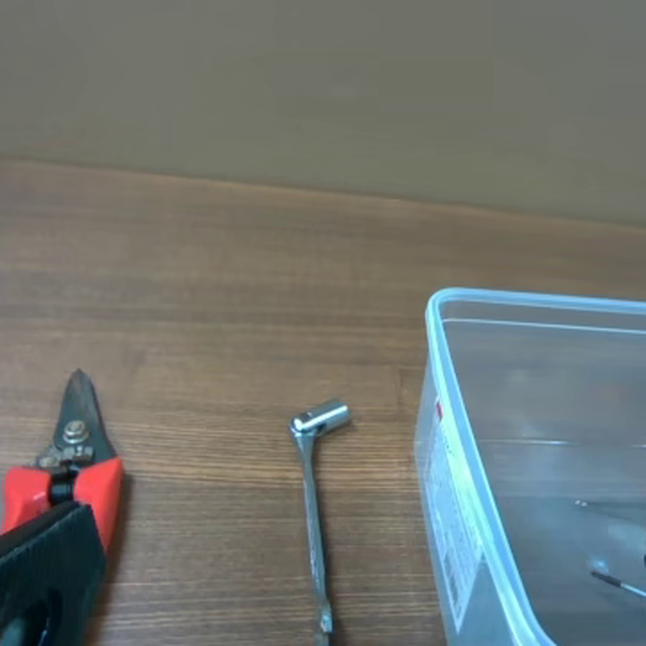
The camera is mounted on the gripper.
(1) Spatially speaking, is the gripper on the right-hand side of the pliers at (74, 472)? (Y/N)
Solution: Y
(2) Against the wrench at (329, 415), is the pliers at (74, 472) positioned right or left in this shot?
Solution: left
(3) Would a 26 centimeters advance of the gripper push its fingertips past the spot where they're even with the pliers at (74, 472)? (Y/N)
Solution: Y
